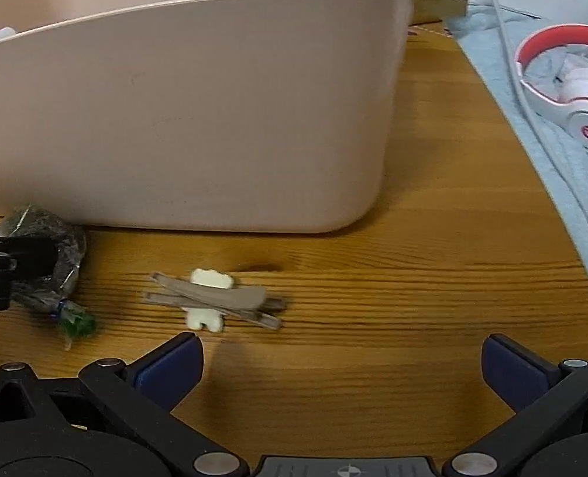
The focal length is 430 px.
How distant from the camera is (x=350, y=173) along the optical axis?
176mm

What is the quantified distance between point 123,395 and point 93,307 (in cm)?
13.0

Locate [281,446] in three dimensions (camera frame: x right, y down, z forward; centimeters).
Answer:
(-0.6, 7.5, 14.6)

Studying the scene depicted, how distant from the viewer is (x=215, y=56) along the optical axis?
13.1cm

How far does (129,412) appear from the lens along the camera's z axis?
0.239 ft

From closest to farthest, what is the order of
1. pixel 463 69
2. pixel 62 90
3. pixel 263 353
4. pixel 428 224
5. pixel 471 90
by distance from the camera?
pixel 62 90, pixel 263 353, pixel 428 224, pixel 471 90, pixel 463 69

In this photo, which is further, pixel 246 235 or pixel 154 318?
pixel 246 235

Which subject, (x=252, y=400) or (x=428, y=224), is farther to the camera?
(x=428, y=224)

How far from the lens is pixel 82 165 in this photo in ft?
0.583

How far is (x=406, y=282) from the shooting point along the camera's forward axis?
0.623 feet

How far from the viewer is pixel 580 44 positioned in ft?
1.349

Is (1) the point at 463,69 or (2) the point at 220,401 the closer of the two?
(2) the point at 220,401

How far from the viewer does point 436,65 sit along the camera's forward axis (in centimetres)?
33.8

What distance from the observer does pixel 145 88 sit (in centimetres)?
14.2

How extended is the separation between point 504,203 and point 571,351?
9.4 cm

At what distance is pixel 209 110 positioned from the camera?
0.487ft

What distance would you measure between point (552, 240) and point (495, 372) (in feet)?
0.385

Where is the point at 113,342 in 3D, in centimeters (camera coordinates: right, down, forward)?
(-8.1, 4.6, 18.0)

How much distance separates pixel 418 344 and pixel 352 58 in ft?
0.370

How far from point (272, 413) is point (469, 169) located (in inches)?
6.92

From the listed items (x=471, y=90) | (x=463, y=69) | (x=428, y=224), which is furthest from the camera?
(x=463, y=69)

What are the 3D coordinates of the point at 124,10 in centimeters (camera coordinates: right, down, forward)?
(-5.6, -7.1, 11.8)

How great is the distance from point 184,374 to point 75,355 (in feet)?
0.291
